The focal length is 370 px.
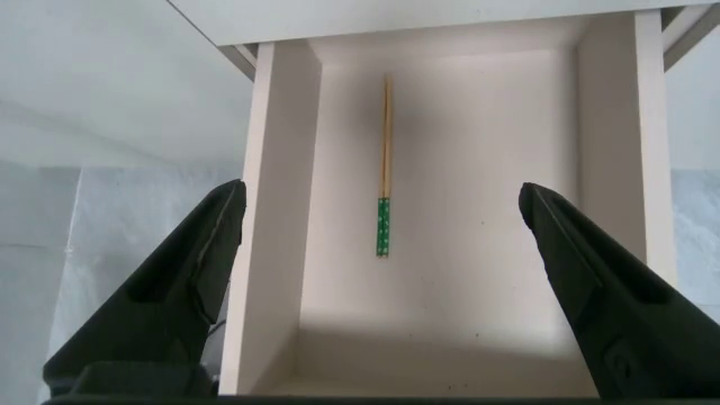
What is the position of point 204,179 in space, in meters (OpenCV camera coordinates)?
(-0.398, -0.060, 0.958)

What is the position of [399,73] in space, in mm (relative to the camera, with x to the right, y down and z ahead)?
(56, -169, 484)

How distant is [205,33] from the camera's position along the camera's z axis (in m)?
0.293

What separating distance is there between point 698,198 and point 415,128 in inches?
23.48

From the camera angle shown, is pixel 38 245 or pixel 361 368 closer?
pixel 361 368

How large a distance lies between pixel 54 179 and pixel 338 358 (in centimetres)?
97.3

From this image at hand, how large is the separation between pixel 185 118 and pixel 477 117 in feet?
1.231

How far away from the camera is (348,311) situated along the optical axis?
1.534ft

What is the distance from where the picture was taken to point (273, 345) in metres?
0.409

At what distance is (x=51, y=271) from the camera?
100.1 cm

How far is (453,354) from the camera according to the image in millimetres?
431

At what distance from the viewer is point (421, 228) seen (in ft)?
1.538

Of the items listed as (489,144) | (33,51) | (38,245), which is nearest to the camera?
(33,51)

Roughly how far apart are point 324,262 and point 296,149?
0.150 meters

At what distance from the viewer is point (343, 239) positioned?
484 millimetres

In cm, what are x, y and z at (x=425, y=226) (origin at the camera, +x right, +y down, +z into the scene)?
(8.6, 3.0, 46.8)

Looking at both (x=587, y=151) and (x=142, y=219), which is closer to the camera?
(x=587, y=151)

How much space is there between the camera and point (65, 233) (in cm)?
102.6

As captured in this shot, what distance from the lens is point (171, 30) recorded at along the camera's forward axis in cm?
28.8

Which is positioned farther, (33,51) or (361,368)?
(361,368)

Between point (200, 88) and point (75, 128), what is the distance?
1.034 ft

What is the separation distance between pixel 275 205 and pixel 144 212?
0.760m

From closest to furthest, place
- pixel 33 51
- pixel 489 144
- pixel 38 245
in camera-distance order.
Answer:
1. pixel 33 51
2. pixel 489 144
3. pixel 38 245
